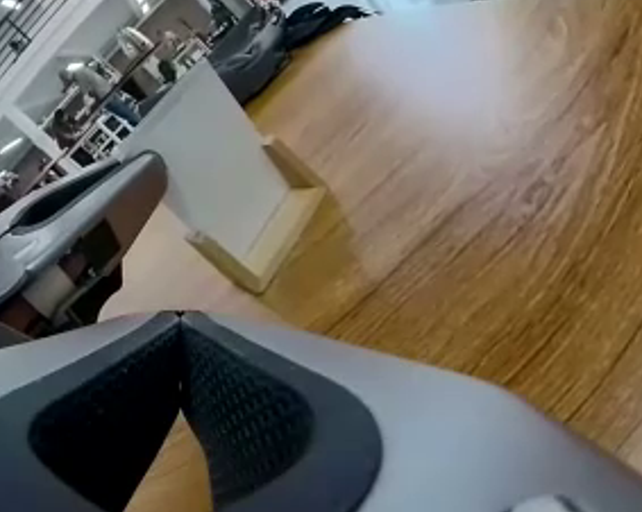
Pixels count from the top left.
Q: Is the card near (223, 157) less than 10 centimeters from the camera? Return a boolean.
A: false
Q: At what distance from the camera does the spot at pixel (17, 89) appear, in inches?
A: around 149.3 inches
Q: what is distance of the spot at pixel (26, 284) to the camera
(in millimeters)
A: around 114 millimeters
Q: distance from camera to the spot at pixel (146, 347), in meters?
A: around 0.087 meters
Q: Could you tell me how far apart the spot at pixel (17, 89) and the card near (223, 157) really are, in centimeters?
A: around 669.3 centimeters
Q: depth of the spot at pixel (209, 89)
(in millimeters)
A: around 195 millimeters
